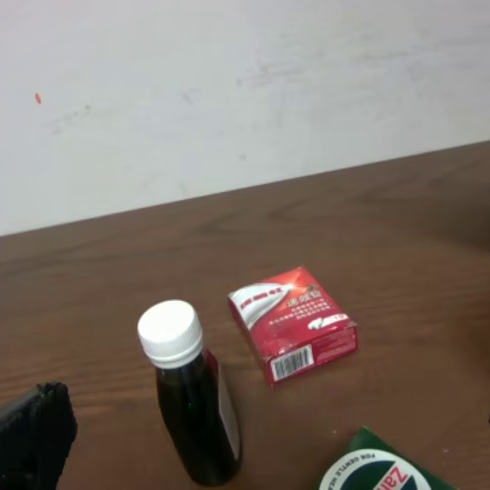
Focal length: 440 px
How far forward of the tool tip is the red box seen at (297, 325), along the tool axis?
(1) 56.1 centimeters
(2) 18.8 centimeters
(3) 32.5 centimeters
(4) 96.9 centimeters
(2) 18.8 centimeters
Determine the left-right offset of the red box from the fingertips.
Right: 1.9 centimeters
The bottle on the left side of the tool?
(1) Yes
(2) No
(1) Yes
20 centimeters forward along the gripper axis — would that still leave it short of the bottle?
(1) Yes
(2) No
(2) No
Seen from my wrist camera, is the bottle above or below my line, and how far?
(1) down: 10.6 centimeters
(2) up: 10.6 centimeters
(1) down: 10.6 centimeters
